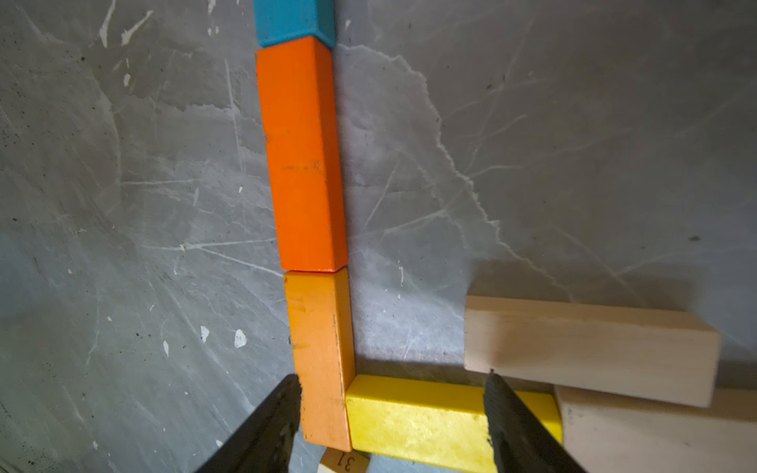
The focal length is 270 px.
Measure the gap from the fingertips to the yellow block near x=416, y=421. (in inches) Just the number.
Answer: 1.4
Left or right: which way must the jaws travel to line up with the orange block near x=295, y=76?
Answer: left
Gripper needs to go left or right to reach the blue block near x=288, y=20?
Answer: left
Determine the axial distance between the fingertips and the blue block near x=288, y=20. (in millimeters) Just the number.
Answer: 68
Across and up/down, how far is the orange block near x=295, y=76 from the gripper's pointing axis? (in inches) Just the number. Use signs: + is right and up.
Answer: (-1.5, 3.7)
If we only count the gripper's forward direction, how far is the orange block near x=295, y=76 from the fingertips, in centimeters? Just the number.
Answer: 6.3
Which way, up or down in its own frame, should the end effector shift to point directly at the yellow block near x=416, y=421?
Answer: down
